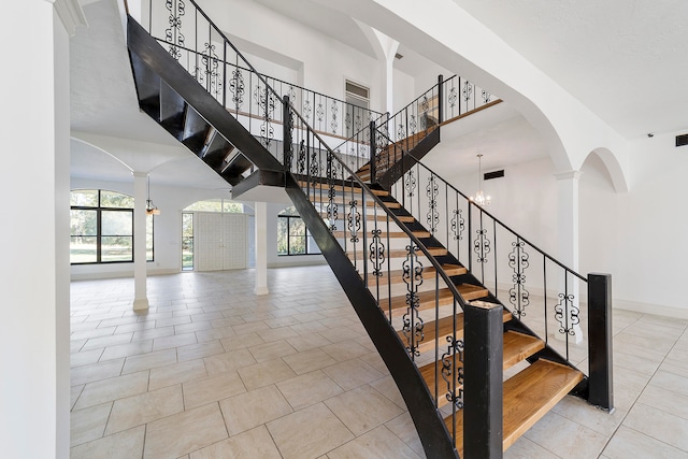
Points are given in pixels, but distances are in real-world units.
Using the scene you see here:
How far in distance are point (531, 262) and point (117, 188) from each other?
37.7 feet

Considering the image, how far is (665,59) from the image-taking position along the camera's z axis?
2.47 meters

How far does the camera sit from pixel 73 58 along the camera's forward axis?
7.75 ft

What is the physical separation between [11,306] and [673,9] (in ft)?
12.5

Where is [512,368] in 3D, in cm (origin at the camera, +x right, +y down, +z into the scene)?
(168, 138, 274)

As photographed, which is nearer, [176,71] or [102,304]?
[176,71]

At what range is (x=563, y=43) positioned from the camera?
229cm

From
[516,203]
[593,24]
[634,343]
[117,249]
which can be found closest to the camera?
[593,24]

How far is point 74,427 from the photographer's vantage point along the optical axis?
6.30 feet

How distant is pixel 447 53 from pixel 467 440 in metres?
2.34

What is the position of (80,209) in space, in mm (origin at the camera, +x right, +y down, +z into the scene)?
(-7929, -614, 8234)

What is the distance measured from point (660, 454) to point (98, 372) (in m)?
4.48

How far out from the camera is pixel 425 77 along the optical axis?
8.85m

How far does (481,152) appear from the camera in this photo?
513 centimetres

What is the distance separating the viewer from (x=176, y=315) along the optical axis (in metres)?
4.50

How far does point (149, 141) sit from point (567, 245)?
6.35m

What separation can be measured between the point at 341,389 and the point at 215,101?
3222 millimetres

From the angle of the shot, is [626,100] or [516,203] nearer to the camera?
[626,100]

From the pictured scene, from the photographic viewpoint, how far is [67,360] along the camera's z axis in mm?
1015

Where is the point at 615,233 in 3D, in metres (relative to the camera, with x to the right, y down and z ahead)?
(4.85, 0.08, 4.90)

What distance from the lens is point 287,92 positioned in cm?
672

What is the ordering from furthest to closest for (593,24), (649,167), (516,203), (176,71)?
(516,203) > (649,167) > (176,71) > (593,24)

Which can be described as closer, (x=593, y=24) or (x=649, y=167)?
(x=593, y=24)
